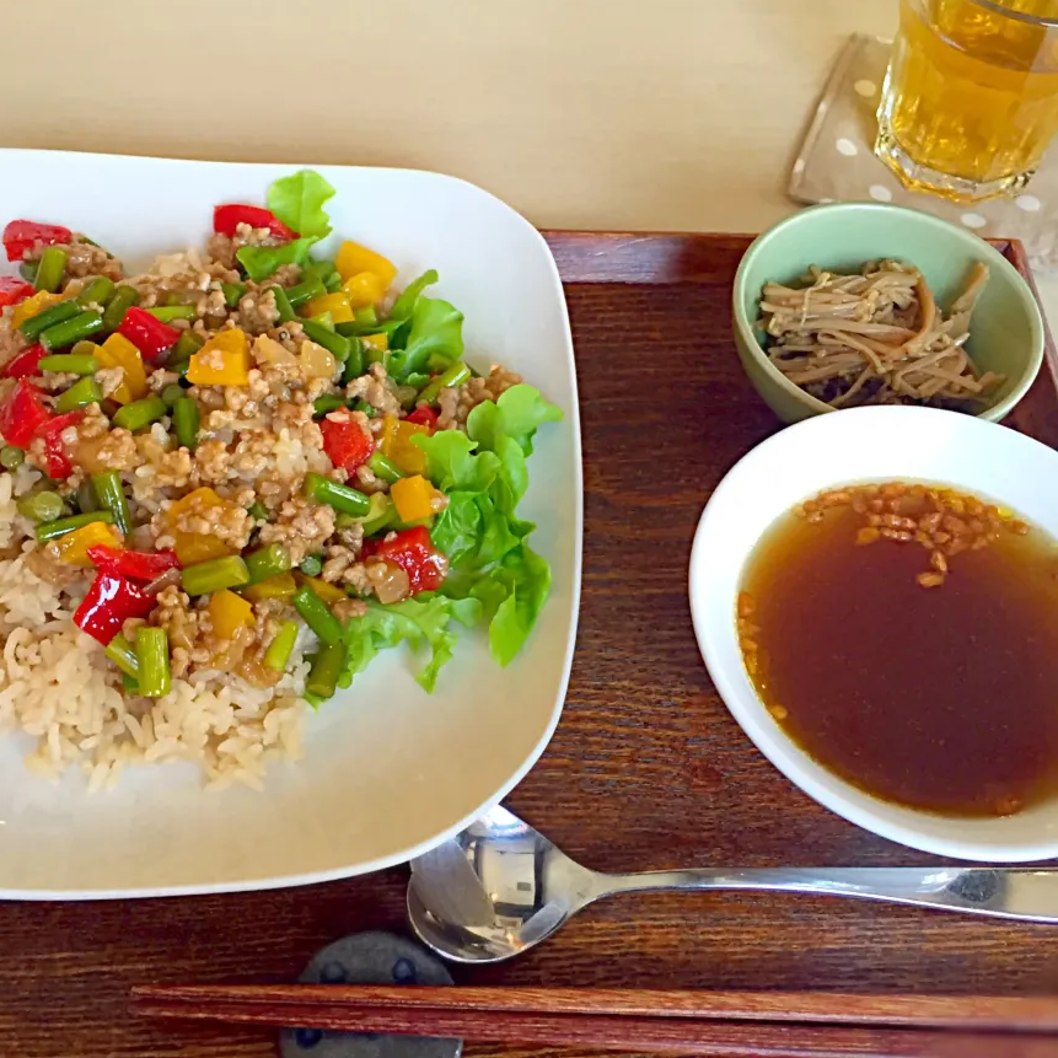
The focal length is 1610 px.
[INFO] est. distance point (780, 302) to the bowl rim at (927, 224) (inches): 2.3
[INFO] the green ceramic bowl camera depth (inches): 21.9
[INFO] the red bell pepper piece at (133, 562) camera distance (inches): 20.0
